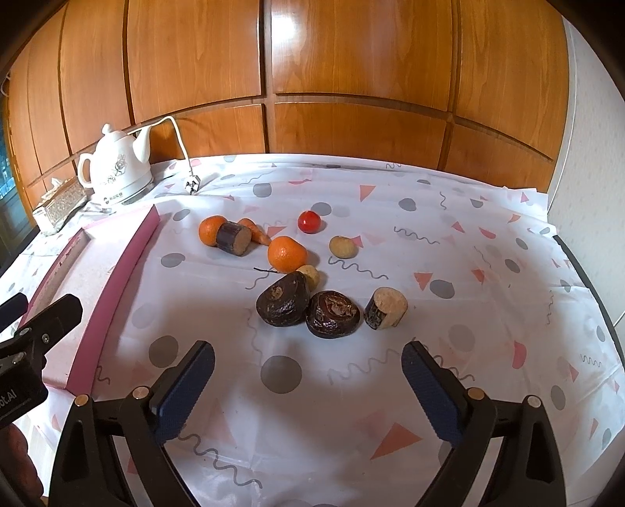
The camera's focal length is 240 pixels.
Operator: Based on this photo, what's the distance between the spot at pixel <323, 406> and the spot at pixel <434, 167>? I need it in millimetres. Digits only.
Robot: 516
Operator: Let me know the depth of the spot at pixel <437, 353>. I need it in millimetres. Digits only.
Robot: 175
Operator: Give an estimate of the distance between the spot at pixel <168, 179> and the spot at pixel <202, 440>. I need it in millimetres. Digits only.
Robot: 548
